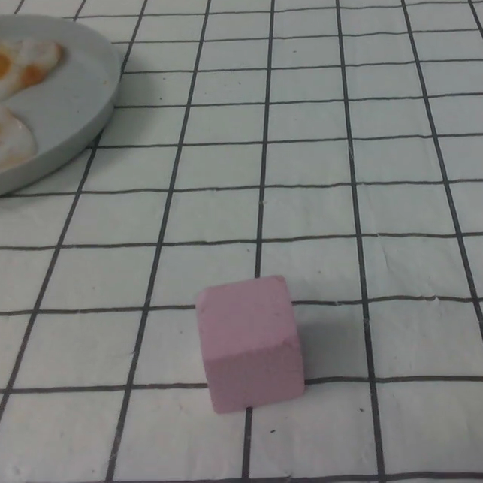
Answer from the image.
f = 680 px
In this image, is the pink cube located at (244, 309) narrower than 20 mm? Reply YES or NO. NO.
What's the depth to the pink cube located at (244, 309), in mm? About 247 mm.
